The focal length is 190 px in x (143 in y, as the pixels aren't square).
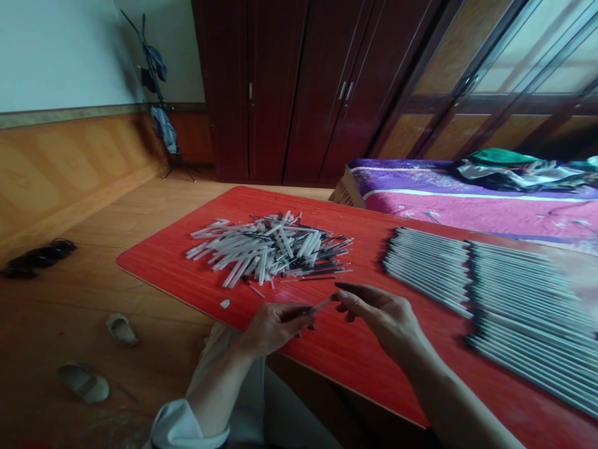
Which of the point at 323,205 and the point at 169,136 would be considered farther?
the point at 169,136

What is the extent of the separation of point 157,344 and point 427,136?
8.290 ft

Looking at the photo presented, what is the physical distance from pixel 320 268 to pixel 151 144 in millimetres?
2502

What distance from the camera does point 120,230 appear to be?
52.79 inches

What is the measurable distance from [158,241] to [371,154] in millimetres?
2008

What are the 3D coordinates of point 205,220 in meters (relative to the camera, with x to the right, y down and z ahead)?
(-0.272, -0.014, 0.524)

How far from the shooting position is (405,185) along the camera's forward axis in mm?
1316

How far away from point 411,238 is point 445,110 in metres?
1.685

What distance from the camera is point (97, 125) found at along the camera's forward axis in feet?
4.073

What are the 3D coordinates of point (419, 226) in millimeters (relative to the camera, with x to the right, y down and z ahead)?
(319, 6, 638)

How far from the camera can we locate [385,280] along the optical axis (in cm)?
44.4

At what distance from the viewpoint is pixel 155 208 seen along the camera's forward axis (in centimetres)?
160.4

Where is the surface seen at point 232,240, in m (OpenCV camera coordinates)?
(-0.162, 0.052, 0.449)

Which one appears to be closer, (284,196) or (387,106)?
(284,196)

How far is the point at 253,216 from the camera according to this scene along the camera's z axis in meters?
0.566

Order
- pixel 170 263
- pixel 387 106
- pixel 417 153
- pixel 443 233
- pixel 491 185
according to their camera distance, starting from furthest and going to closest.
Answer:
pixel 417 153 > pixel 387 106 > pixel 491 185 > pixel 443 233 > pixel 170 263

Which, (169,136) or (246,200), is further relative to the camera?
(169,136)

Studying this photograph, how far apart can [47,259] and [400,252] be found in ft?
6.131

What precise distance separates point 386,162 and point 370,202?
618mm

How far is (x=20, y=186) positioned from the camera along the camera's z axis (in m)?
0.861

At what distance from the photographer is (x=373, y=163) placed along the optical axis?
5.078 feet

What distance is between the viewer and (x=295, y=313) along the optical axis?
302 mm

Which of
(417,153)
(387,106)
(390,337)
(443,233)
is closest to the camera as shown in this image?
(390,337)
